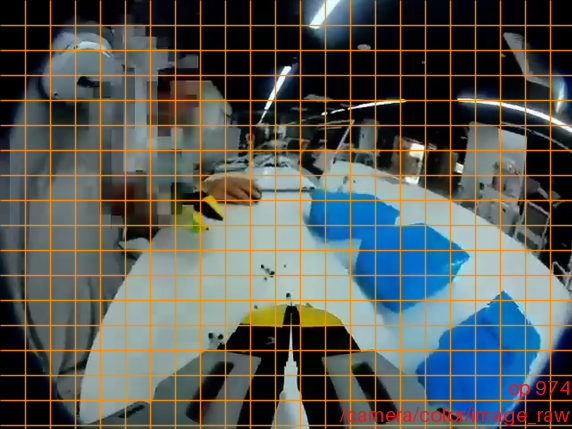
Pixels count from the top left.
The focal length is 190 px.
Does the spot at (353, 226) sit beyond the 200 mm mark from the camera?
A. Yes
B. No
A. Yes

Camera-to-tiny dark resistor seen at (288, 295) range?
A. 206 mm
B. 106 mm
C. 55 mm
A. 206 mm

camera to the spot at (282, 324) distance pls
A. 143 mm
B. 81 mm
B. 81 mm

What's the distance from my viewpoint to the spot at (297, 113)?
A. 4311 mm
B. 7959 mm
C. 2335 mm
A. 4311 mm

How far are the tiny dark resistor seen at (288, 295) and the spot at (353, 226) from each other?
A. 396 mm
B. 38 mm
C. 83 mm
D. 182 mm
D. 182 mm

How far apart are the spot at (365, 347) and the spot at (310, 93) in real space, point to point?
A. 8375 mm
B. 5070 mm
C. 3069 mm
B. 5070 mm

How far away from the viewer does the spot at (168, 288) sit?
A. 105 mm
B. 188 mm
B. 188 mm

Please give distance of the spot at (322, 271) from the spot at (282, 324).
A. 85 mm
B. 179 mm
B. 179 mm

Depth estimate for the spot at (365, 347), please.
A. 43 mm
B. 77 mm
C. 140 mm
C. 140 mm

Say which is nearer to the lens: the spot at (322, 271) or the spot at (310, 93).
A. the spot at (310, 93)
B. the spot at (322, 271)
B. the spot at (322, 271)

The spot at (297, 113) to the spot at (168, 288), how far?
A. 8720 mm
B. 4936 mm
B. 4936 mm

